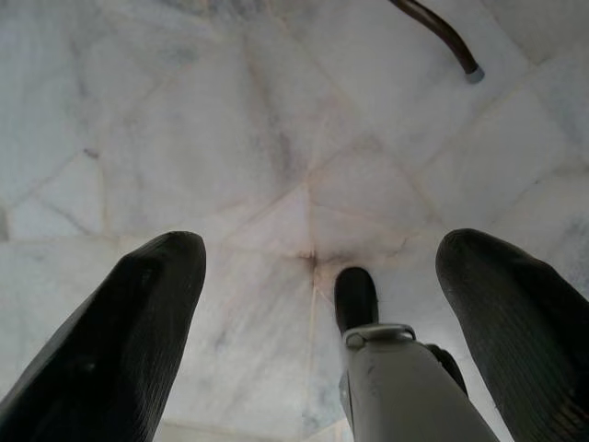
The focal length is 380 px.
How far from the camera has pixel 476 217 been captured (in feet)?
2.102

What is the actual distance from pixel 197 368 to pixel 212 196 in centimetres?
30.9

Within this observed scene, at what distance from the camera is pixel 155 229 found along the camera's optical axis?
690 mm

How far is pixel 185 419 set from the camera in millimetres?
662

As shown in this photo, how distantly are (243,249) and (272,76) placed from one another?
1.059 feet

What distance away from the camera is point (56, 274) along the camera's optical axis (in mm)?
707

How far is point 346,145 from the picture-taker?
2.193 ft

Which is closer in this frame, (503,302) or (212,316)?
(503,302)

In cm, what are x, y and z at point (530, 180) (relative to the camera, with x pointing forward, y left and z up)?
(63.7, -39.6, 7.4)

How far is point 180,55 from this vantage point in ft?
2.334

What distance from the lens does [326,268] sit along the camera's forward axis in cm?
65.5

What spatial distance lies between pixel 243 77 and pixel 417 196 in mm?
386

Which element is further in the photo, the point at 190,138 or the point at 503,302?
the point at 190,138

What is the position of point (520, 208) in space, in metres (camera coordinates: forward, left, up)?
(0.636, -0.378, 0.025)

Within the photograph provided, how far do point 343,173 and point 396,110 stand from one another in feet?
0.483

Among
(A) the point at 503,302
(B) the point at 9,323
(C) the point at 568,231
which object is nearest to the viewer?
(A) the point at 503,302

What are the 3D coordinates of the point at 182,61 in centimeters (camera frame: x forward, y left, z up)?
(71.0, 22.2, 30.9)

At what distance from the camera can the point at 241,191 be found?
679mm

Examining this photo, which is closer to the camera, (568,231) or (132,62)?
(568,231)

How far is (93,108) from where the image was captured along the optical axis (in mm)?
721

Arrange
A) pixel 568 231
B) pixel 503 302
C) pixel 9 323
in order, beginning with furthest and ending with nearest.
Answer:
pixel 9 323 → pixel 568 231 → pixel 503 302

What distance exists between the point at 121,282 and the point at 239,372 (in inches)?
25.39

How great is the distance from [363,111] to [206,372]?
542mm
